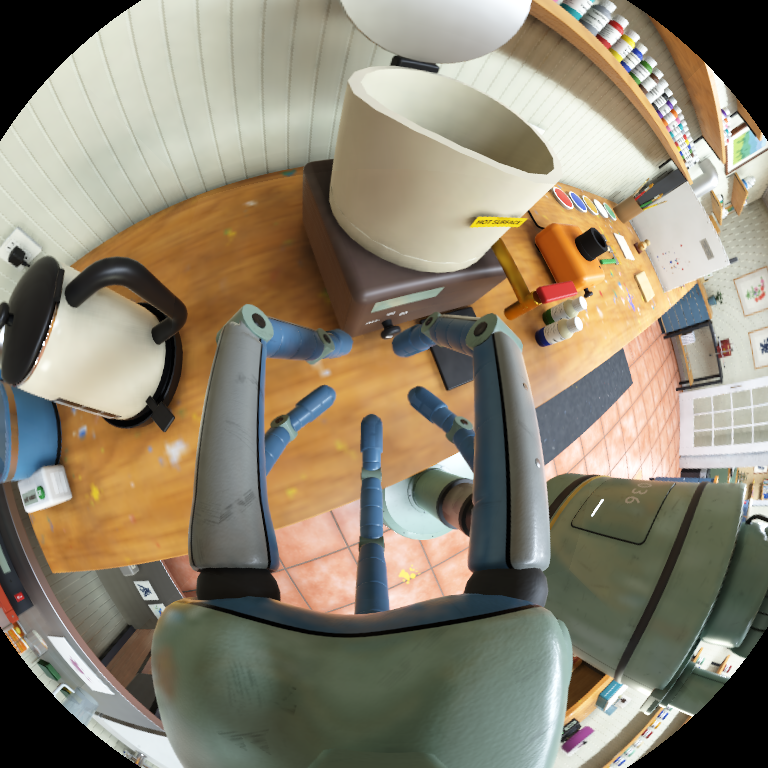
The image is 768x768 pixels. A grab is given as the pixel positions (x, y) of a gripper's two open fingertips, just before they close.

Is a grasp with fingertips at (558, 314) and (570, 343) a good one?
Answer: Yes

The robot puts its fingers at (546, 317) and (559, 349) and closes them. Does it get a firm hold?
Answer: No

